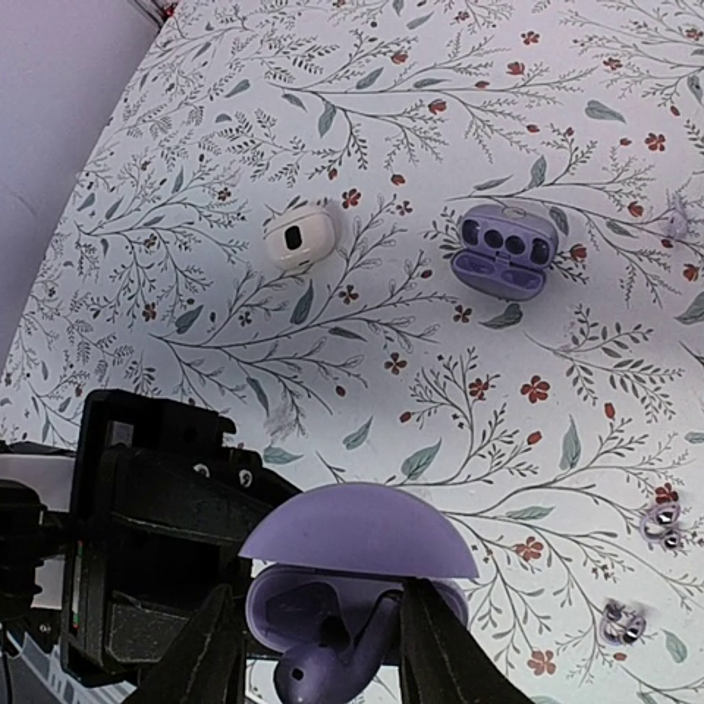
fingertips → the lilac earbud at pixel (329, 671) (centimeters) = 1.6
